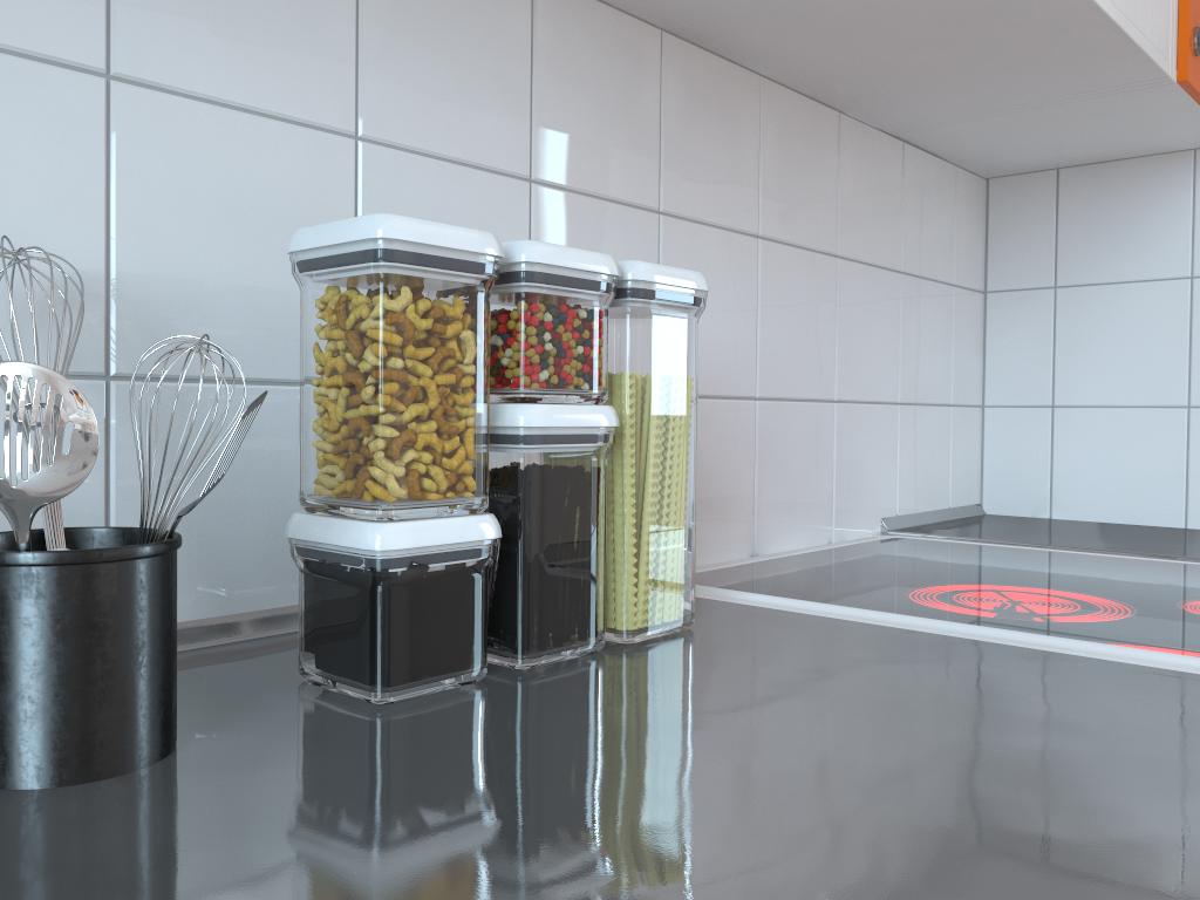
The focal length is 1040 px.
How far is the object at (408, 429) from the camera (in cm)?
67.9
